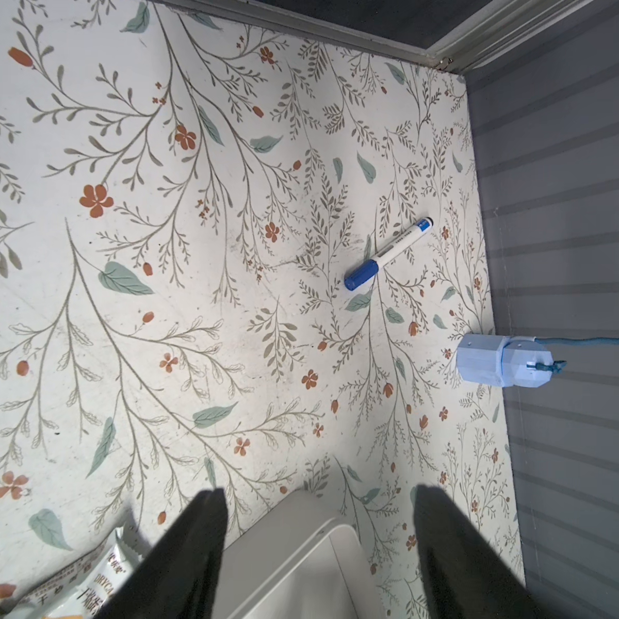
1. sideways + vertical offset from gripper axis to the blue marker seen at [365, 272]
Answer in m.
0.050 metres right, then 0.035 metres down.
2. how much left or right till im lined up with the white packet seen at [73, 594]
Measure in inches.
5.4 inches left.
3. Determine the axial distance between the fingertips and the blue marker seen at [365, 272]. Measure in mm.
257 millimetres.
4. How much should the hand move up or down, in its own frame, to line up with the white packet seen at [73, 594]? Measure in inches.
5.4 inches down.
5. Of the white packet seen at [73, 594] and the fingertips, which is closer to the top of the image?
The fingertips.
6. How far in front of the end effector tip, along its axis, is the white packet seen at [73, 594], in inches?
1.8 inches.
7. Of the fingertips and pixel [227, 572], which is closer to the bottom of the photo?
Pixel [227, 572].
